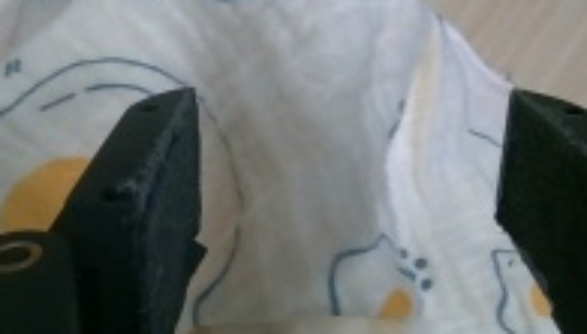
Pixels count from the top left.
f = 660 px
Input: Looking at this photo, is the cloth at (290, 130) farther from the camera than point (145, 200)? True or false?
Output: True
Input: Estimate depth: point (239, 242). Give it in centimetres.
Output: 12.7 cm
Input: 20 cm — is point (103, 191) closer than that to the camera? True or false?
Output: True
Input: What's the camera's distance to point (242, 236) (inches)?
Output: 5.0 in
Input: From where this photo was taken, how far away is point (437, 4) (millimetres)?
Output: 206 mm
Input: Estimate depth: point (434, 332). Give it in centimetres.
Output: 17.5 cm
